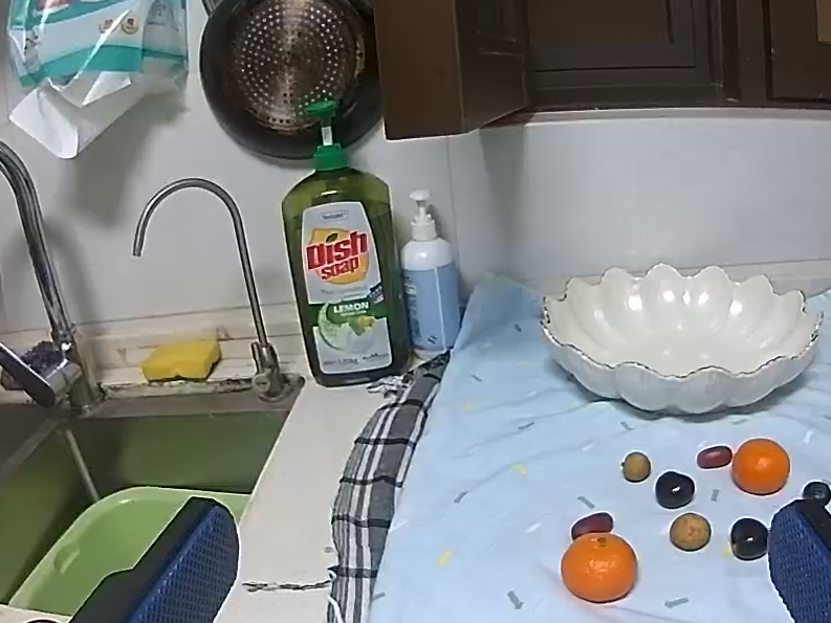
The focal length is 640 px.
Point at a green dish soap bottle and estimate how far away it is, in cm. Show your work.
Pixel: (339, 215)
Edge pixels: (319, 101), (364, 381)
Apparent size = √((364 - 319)² + (381 - 101)²) = 284 px
Real size ≈ 29.5 cm
Distance = focal length × real size / apparent size = 640 × 29.5 / 284 = 66.5 cm
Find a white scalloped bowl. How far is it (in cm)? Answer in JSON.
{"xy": [658, 341], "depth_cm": 69.7}
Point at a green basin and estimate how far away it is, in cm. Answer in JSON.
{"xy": [117, 531], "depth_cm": 65.7}
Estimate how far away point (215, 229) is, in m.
0.722
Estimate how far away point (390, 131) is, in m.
0.432
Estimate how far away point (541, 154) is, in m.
0.710
